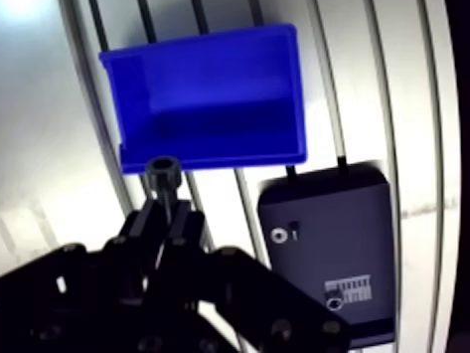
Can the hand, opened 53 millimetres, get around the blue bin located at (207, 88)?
No
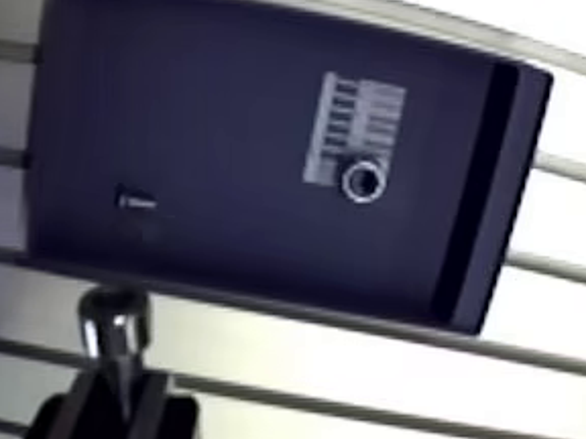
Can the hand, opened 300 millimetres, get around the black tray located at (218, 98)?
Yes
